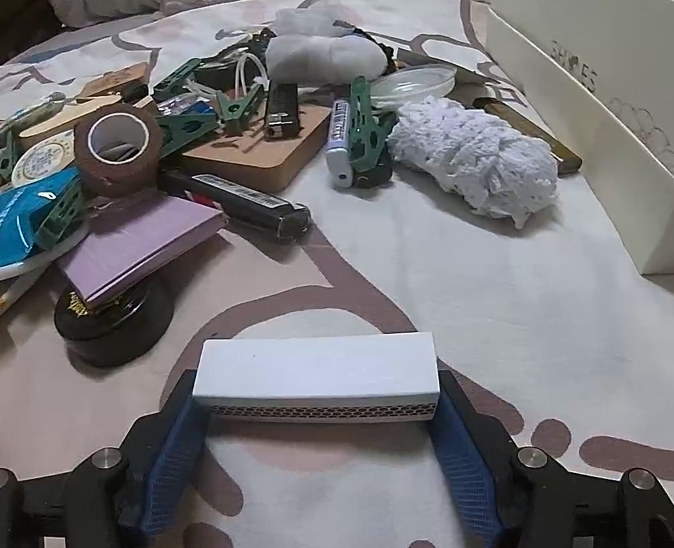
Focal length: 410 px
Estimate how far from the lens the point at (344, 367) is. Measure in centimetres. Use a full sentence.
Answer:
From the lens, the point at (344, 367) is about 10.2 cm away.
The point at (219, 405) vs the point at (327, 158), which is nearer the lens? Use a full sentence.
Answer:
Of the point at (219, 405) and the point at (327, 158), the shallower in depth is the point at (219, 405).
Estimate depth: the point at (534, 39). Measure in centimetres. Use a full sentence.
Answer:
The distance between the lens and the point at (534, 39) is 23.9 cm.
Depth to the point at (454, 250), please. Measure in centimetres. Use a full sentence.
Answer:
Along the camera's viewing axis, the point at (454, 250) is 15.8 cm out.
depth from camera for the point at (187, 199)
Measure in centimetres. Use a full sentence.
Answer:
Measured from the camera, the point at (187, 199) is 17.2 cm away.
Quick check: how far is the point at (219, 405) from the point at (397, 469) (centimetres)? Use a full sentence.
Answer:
The real-world distance between the point at (219, 405) and the point at (397, 469) is approximately 5.1 cm.
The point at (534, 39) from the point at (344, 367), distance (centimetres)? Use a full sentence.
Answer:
A straight line from the point at (534, 39) to the point at (344, 367) would be 28.0 cm long.
